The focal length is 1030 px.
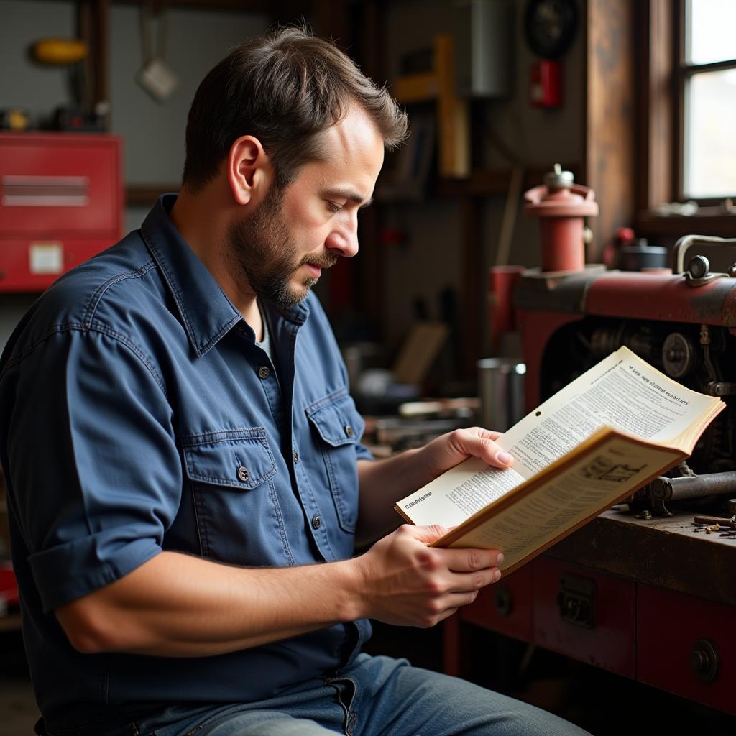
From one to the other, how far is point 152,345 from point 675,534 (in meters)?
0.85

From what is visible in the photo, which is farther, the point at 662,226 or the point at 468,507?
the point at 662,226

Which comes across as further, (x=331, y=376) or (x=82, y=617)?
(x=331, y=376)

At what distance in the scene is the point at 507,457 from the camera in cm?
167

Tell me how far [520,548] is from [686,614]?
13.7 inches

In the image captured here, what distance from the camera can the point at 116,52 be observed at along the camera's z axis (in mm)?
4527

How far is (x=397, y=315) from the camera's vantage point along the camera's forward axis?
171 inches

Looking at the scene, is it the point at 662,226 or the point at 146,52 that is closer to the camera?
the point at 662,226

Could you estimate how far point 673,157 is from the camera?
9.93 ft

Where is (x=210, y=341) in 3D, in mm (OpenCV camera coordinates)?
(-236, -41, 1554)

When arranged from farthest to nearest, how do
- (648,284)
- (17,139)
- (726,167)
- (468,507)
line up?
(17,139)
(726,167)
(648,284)
(468,507)

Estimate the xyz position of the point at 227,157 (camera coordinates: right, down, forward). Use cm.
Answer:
(-22, -32, 159)

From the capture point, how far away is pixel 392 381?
3.90 meters

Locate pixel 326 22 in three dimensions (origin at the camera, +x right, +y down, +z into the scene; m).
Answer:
(-0.17, -1.46, 4.36)

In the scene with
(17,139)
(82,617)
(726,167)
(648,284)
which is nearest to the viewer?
(82,617)

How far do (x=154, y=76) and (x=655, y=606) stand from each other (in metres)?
3.60

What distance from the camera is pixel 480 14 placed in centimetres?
341

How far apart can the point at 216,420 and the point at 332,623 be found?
0.34 metres

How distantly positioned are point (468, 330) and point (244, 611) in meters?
2.55

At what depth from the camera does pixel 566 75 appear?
326 centimetres

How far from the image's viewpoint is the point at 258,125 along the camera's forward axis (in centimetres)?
159

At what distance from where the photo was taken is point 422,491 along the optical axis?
1645 millimetres

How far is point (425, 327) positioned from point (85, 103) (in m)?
1.78
